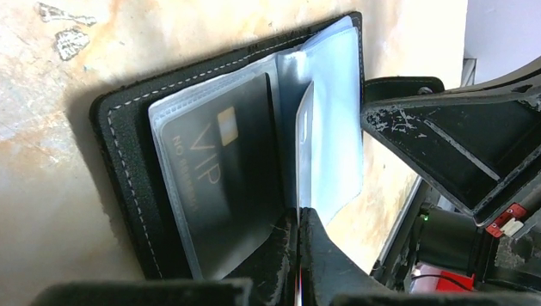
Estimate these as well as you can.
I'd like the distance from the camera to the surface at column 494, row 180. Answer in cm. A rough figure will do. Just the number. 18
Depth reading at the surface at column 127, row 16 (cm)? A rough figure will do. Just the number. 10
What depth does the camera see the surface at column 413, row 11 at (cm)? A rough figure will do. Just the number. 28
